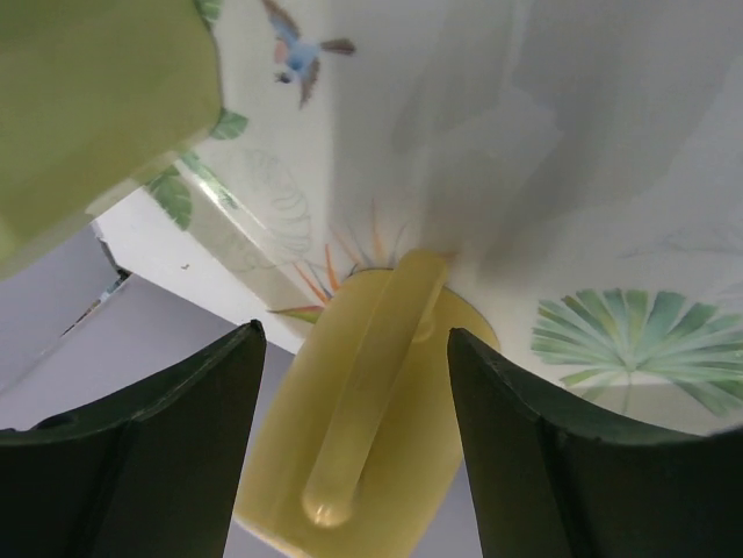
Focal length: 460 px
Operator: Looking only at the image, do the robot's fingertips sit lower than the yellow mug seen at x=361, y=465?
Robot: no
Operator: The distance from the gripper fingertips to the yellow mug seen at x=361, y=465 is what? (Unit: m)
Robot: 0.039
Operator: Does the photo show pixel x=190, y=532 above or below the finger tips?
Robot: below
